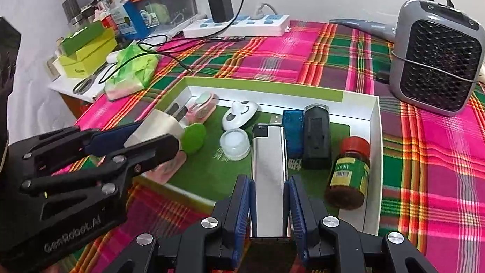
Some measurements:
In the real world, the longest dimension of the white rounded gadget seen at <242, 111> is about 39 mm.
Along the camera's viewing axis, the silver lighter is 125 mm out.
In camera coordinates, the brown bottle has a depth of 140 mm.
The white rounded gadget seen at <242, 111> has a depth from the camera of 219 mm.
